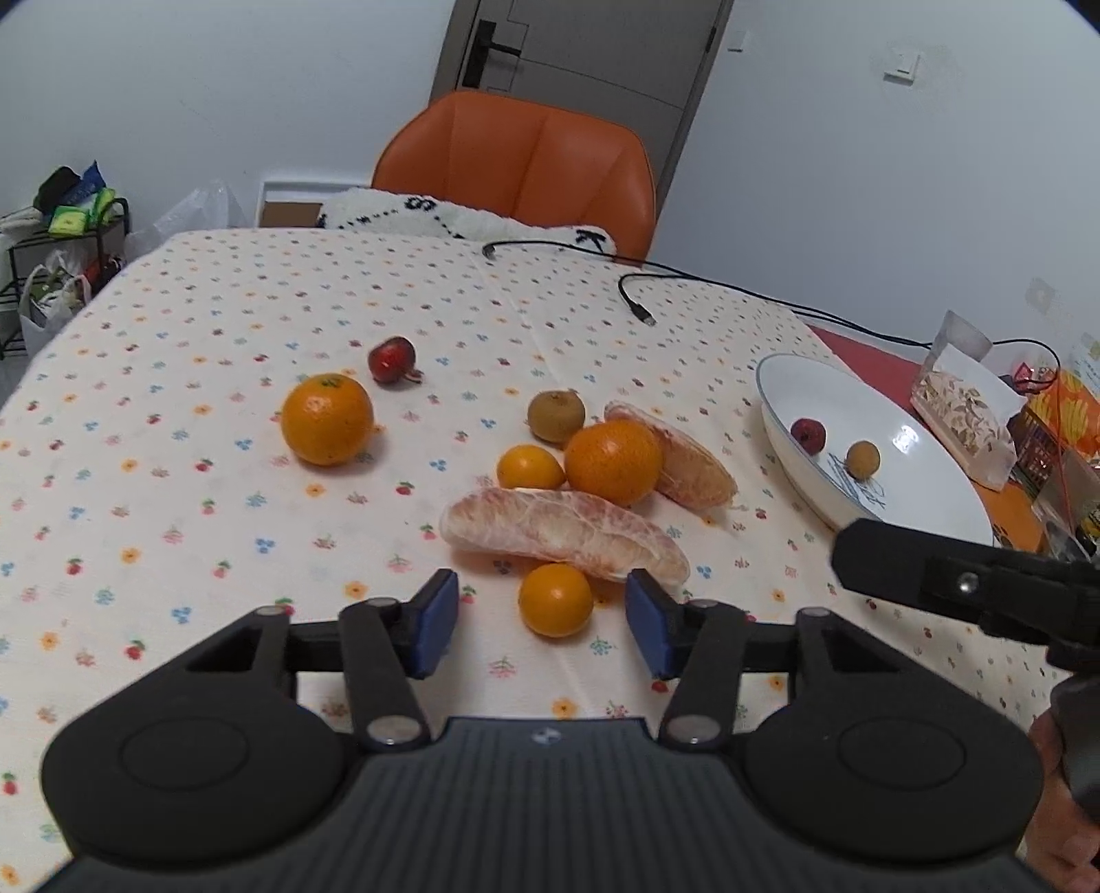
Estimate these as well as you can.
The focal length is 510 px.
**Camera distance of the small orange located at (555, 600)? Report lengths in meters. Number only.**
0.161

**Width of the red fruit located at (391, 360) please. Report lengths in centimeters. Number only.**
2.5

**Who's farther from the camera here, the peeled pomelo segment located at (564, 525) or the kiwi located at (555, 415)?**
kiwi

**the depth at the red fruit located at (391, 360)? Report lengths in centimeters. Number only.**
24.5

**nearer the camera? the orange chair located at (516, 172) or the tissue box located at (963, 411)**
tissue box

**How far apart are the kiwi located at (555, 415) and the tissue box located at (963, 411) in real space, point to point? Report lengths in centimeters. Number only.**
48.8

